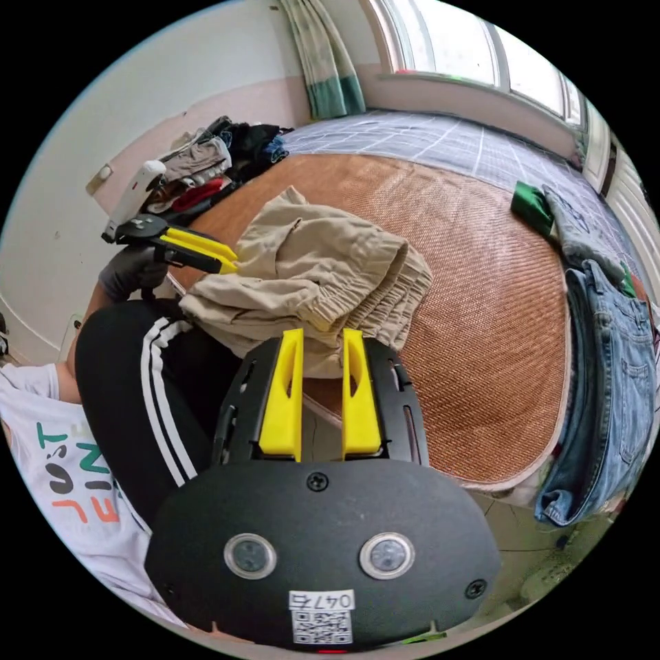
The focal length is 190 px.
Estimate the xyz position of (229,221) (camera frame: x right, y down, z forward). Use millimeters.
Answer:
(-262, -292, 409)

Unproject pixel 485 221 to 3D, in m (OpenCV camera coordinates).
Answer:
(0.287, -0.210, 0.253)

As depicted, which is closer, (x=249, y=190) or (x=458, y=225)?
(x=458, y=225)

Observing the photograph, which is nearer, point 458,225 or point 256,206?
point 458,225

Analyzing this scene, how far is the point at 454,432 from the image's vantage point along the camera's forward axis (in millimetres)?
159

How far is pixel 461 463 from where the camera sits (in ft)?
0.475

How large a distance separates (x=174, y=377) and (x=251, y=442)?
0.741 ft

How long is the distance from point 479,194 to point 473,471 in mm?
512

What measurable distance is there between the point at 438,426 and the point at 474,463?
0.200 feet

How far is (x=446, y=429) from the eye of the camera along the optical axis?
0.162 metres

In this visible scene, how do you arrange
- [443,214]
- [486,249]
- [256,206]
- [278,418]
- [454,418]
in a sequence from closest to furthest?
[278,418] < [454,418] < [486,249] < [443,214] < [256,206]

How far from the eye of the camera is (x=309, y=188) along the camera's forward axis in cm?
39.4

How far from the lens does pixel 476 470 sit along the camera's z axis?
0.137 m

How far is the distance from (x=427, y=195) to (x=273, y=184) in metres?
0.422

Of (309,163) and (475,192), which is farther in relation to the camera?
(309,163)

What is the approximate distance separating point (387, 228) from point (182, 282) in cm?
44.0

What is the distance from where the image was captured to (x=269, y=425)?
0.066 m

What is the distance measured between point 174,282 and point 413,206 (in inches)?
21.65

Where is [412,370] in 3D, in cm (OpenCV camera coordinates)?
(8.7, 3.7, 19.2)

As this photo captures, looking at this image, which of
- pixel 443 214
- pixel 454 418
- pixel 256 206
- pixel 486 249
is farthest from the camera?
pixel 256 206

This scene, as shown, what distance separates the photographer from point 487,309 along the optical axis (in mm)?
196

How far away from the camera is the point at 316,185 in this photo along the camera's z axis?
0.395 metres

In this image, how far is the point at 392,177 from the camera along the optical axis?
0.359 m
